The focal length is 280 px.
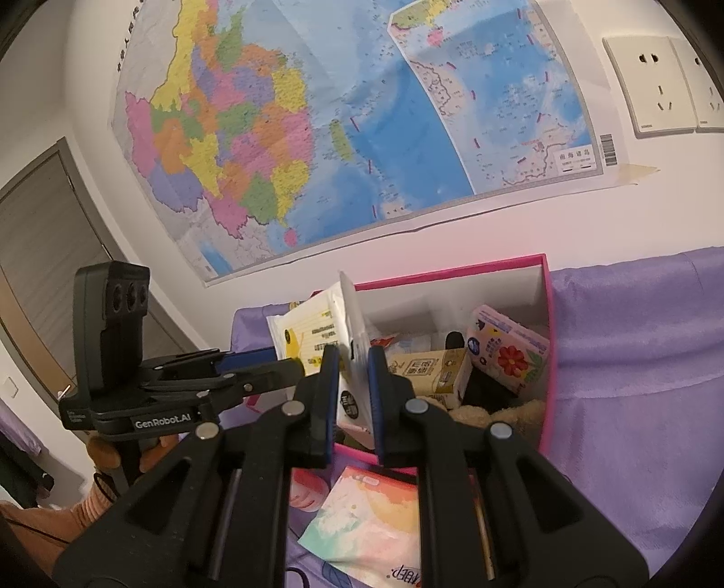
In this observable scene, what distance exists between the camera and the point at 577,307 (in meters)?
0.21

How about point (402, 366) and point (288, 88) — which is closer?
point (402, 366)

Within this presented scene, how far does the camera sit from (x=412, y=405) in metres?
0.08

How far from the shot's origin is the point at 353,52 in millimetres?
193

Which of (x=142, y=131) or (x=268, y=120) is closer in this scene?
(x=268, y=120)

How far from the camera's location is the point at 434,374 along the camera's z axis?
0.20 m

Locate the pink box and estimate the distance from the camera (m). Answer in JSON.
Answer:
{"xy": [550, 362], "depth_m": 0.134}

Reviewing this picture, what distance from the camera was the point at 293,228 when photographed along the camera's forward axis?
400 millimetres

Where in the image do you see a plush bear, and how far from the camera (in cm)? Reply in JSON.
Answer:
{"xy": [502, 414], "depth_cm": 15.9}

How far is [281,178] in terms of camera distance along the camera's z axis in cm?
34.7

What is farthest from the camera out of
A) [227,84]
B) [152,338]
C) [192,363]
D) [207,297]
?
[152,338]

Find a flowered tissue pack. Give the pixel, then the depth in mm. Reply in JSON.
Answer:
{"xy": [507, 358], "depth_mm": 187}

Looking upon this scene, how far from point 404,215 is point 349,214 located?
0.07 meters

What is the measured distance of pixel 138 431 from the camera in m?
0.10

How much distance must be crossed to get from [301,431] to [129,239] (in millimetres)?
1537

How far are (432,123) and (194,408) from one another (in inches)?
10.92

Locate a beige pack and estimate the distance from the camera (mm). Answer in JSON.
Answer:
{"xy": [430, 369], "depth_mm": 204}

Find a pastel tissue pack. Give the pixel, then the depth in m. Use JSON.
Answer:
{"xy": [367, 520], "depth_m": 0.144}

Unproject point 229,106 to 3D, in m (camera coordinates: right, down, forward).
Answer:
(-0.169, -0.243, 0.297)

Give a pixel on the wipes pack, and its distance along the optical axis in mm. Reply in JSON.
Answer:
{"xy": [312, 330], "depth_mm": 160}

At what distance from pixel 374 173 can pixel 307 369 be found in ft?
0.69

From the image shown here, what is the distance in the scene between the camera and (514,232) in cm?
24.2

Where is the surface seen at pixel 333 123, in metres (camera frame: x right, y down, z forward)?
(-0.020, -0.169, 0.257)
